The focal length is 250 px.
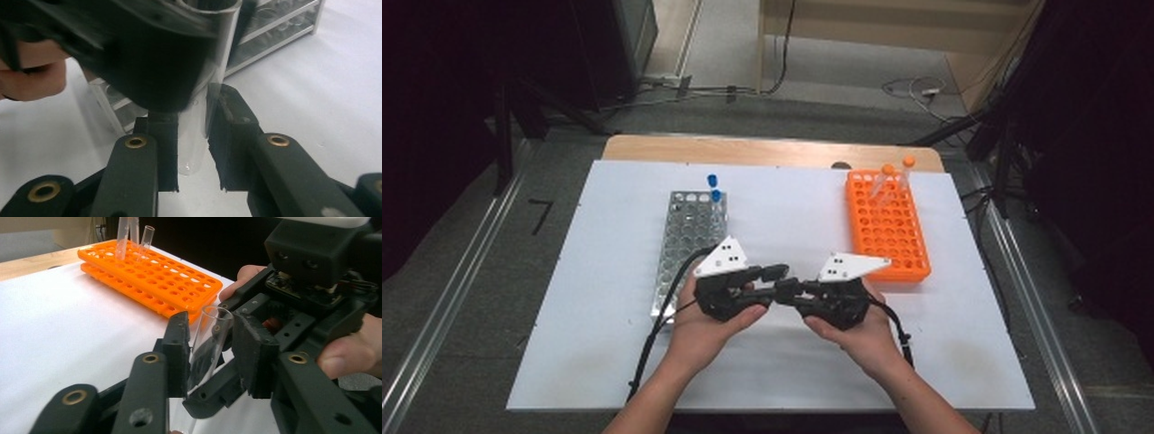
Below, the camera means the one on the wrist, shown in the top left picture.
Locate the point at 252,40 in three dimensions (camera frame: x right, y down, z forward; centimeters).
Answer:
(6.1, -6.7, 25.0)

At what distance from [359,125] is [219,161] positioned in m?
0.170

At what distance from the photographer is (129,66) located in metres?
0.063

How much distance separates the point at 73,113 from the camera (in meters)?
0.250

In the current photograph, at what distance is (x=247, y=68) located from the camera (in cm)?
26.3

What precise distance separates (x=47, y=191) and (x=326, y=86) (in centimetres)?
24.1

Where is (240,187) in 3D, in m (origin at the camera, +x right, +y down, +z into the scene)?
(0.017, 0.027, 0.088)

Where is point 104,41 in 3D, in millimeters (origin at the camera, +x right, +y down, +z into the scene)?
(-22, -17, 62)

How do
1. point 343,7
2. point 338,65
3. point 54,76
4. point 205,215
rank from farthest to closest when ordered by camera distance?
point 343,7 > point 338,65 > point 205,215 > point 54,76

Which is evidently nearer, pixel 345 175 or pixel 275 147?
pixel 275 147

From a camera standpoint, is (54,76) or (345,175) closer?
(54,76)

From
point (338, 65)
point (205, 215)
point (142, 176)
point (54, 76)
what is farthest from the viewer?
point (338, 65)

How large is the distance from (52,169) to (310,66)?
0.263 m

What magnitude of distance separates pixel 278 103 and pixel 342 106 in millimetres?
51

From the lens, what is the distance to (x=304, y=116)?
217 mm

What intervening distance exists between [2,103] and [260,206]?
311mm

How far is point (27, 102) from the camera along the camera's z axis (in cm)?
26.9

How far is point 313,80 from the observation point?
0.242 meters

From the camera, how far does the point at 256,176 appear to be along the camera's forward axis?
0.081m

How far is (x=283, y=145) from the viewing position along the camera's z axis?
7.5 centimetres

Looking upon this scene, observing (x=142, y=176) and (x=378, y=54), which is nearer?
(x=142, y=176)

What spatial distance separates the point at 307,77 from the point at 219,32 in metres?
0.210

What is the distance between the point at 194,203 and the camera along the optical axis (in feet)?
0.586
